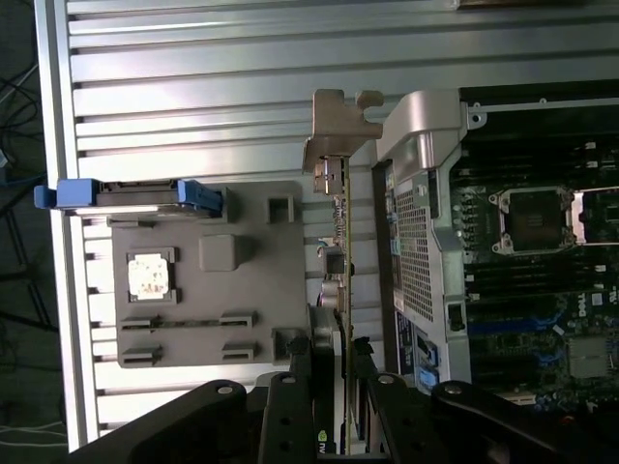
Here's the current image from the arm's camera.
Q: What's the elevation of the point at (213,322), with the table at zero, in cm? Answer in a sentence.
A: It's 1.7 cm up.
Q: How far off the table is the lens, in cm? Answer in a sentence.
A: The camera is at 44.2 cm.
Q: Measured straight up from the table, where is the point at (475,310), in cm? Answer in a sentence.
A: It's 1.8 cm up.
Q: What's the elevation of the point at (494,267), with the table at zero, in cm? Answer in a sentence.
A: Its height is 1.8 cm.
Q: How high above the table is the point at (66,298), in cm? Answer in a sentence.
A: Its height is 0.0 cm.
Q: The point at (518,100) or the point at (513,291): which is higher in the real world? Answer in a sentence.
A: It's the point at (518,100).
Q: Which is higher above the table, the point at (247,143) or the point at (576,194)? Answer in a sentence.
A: The point at (576,194) is higher.
